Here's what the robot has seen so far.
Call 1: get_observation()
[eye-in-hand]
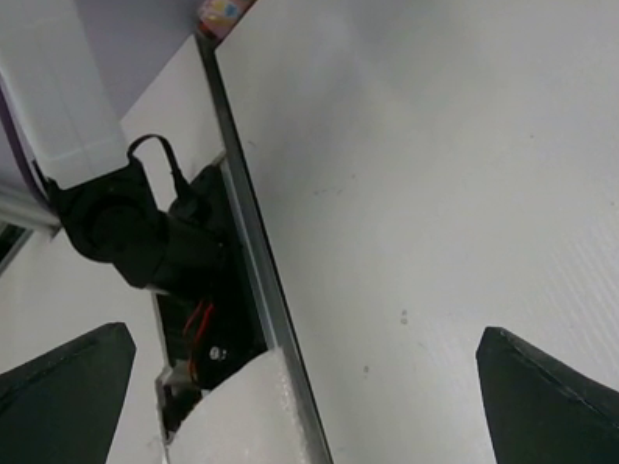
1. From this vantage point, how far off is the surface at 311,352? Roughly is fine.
16 inches
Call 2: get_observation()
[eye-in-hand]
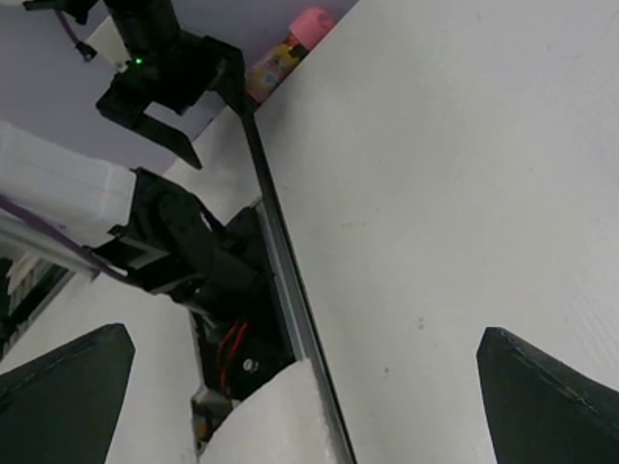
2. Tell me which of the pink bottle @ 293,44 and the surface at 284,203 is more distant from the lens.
the pink bottle @ 293,44
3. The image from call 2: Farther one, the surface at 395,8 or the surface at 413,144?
the surface at 395,8
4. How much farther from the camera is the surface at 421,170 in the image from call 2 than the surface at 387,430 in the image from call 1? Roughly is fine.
5 inches
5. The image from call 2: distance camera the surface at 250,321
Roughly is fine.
21 inches
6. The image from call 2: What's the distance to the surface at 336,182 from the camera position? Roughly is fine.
22 inches
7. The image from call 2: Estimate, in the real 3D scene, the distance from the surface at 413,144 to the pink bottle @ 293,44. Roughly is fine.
10 inches
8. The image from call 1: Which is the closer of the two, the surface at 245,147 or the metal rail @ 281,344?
the metal rail @ 281,344
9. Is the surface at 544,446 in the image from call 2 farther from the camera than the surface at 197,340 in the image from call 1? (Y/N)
N
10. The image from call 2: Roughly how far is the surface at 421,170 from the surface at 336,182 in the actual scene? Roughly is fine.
4 inches
